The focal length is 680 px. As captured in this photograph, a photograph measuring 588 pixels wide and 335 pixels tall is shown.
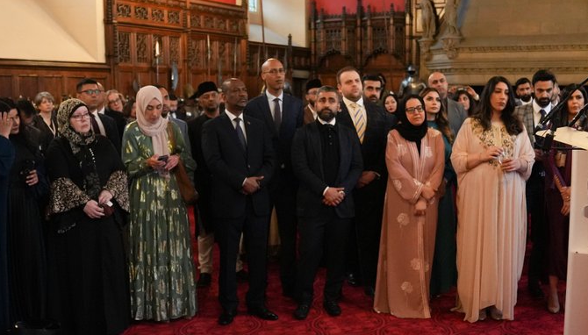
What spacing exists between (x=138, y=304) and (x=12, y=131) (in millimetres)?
1346

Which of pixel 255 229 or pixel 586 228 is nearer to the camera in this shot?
pixel 586 228

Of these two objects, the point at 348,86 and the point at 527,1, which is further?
the point at 527,1

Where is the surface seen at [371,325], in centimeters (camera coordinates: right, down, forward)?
(52, 105, 448)

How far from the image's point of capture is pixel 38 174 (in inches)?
166

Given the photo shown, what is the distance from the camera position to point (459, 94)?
6.82m

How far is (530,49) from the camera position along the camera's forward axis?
12180 millimetres

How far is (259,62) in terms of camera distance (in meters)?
13.4

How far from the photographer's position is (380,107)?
5.55 m

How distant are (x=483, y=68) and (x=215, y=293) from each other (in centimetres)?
878

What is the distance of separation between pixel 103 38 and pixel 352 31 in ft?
18.0

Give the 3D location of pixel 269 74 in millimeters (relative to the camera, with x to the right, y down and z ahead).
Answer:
(-175, -692, 5133)

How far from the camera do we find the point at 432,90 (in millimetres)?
4989

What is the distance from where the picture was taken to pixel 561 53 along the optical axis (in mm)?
11956

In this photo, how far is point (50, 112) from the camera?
663cm

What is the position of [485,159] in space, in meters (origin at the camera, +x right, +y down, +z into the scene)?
(1.26, -0.05, 4.42)

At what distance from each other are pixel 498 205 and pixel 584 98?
1894 mm

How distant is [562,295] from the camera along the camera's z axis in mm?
5002

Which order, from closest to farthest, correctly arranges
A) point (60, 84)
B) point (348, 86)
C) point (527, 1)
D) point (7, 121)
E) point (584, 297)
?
point (584, 297), point (7, 121), point (348, 86), point (60, 84), point (527, 1)

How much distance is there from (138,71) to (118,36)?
2.08 feet

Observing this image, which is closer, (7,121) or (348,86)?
(7,121)

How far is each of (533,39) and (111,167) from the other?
389 inches

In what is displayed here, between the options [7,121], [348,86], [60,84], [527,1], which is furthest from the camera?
[527,1]
